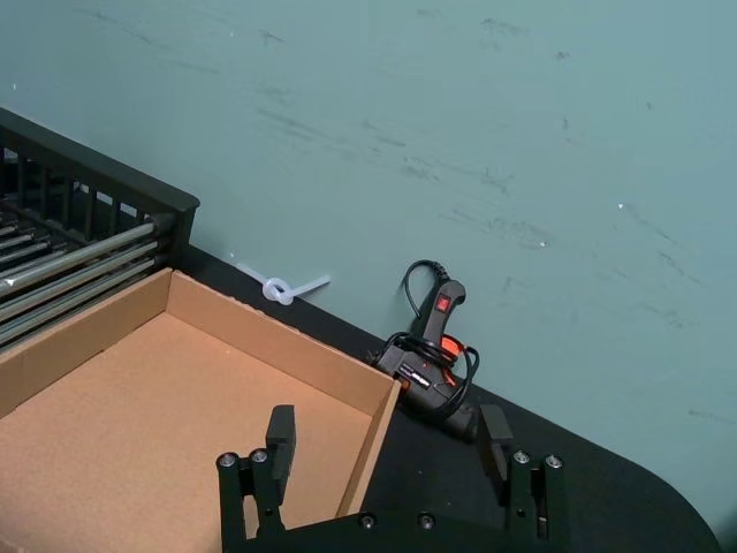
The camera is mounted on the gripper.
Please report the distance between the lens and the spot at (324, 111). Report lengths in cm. 38.2 cm
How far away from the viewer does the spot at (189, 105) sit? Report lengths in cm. 42.0 cm
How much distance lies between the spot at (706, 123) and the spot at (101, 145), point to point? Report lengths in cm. 53.6 cm
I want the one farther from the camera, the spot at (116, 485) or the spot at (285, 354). the spot at (285, 354)
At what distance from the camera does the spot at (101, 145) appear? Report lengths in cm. 46.8 cm
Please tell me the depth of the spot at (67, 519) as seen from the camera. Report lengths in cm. 21.4 cm
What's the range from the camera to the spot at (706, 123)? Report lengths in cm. 30.8 cm
